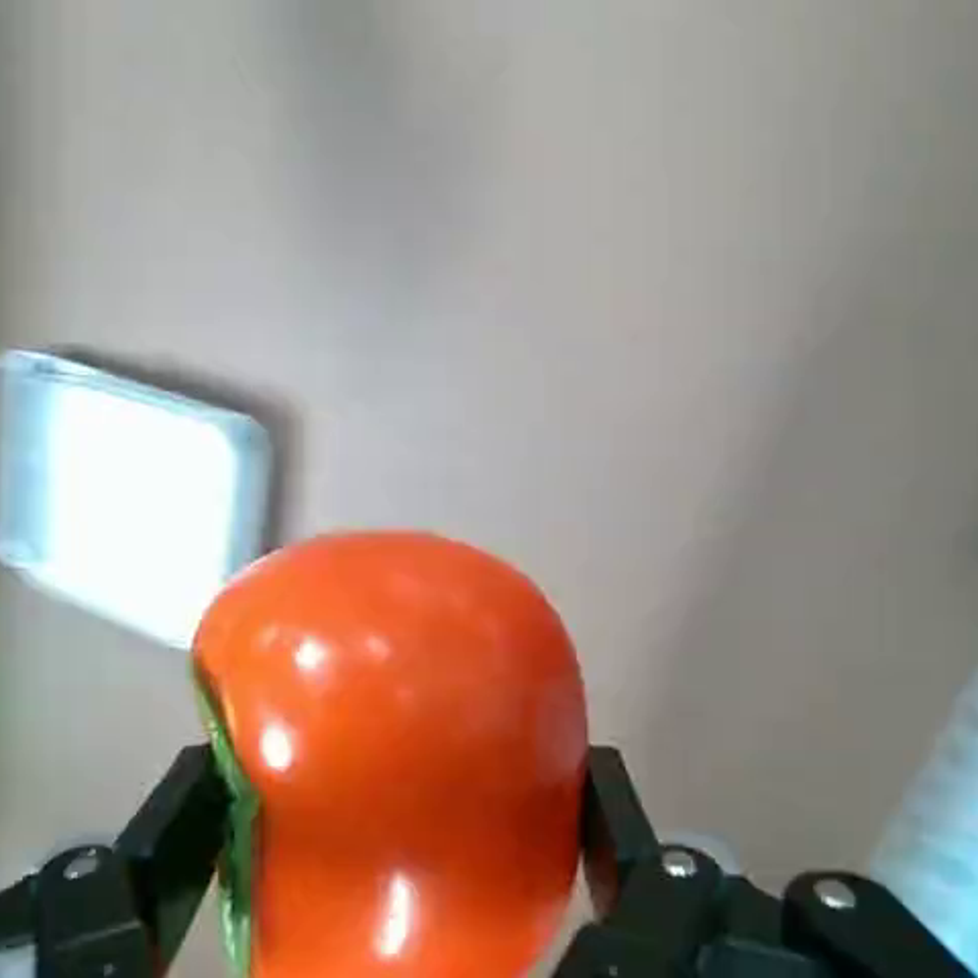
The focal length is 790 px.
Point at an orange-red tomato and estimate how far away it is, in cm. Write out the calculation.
Location: (394, 677)
Edge pixels: (235, 754), (585, 754)
Apparent size = 585 - 235 = 350 px
Physical size ≈ 5.6 cm
Distance from the camera = focal length · physical size / apparent size = 790 · 5.6 / 350 = 12.6 cm
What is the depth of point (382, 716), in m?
0.114
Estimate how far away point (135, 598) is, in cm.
47.3
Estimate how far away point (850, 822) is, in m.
0.348
